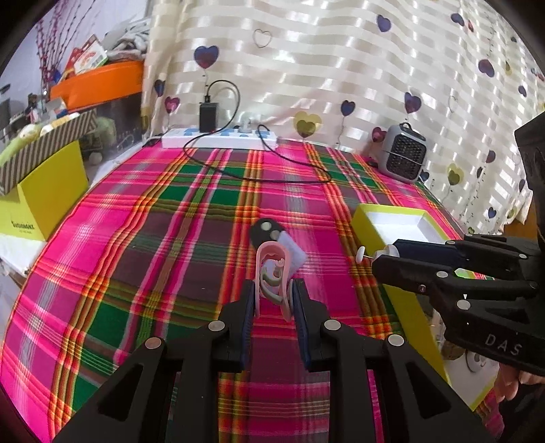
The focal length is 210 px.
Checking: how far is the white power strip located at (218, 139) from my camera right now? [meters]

Roughly 0.400 m

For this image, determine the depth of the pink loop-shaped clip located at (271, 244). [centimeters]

Roughly 13.2 cm

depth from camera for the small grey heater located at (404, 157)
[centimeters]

Roughly 39.9 cm

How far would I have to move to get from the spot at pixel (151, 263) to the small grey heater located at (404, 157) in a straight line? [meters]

Roughly 0.521 m

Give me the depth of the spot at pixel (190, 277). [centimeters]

Roughly 17.7 cm

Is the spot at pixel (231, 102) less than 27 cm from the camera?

No

